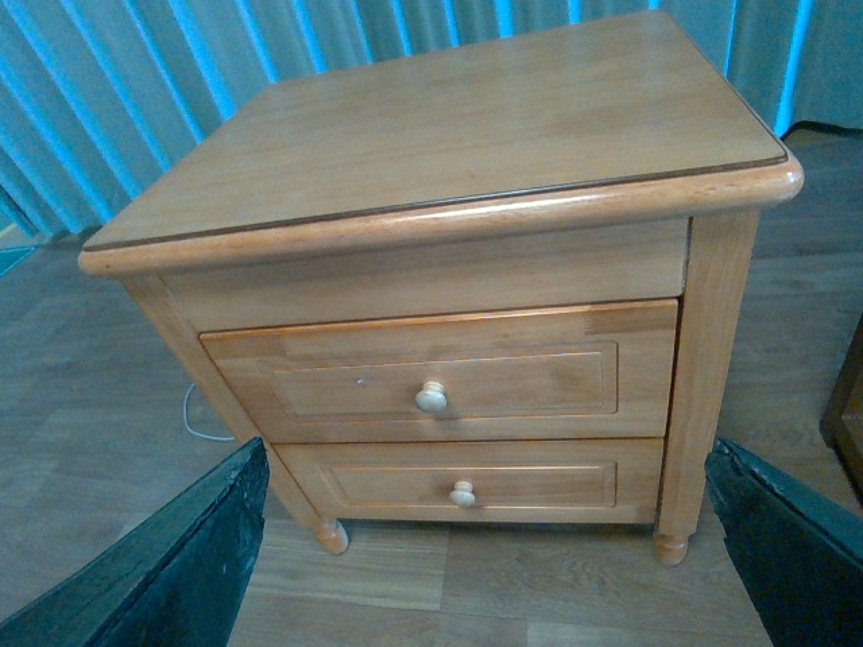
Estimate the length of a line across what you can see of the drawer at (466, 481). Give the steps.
True size ≈ 36.8 cm
Opposite edges: (297, 481), (658, 481)
Size in the image = 658 - 297 = 361 px
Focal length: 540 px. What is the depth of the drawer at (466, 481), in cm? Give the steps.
Distance = focal length × true size / size in the image = 540 × 36.8 / 361 = 55.0 cm
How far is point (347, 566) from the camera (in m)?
0.70
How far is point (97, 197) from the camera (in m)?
1.67
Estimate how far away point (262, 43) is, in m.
1.29
